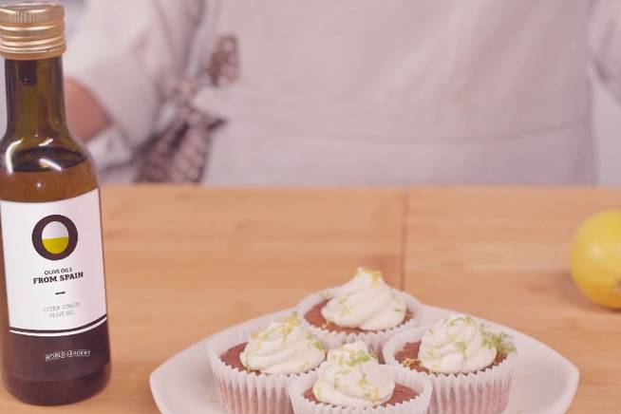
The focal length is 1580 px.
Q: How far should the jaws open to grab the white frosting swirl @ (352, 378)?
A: 4.0 centimetres
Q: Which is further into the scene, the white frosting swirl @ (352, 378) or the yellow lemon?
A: the yellow lemon
